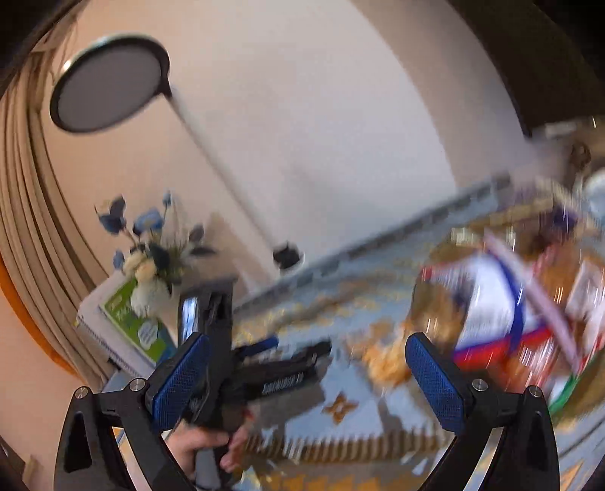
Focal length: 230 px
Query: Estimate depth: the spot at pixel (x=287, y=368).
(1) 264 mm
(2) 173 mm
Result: (2)
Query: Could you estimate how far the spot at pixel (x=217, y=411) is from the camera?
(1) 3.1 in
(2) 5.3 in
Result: (2)
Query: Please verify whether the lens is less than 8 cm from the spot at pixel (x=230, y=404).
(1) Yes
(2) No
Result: (2)
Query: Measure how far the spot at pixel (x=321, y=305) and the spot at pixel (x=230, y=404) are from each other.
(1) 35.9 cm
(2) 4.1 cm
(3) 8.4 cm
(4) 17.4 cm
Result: (4)
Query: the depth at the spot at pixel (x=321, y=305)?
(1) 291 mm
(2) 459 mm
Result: (1)
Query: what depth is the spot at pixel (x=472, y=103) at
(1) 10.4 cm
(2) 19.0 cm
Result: (2)
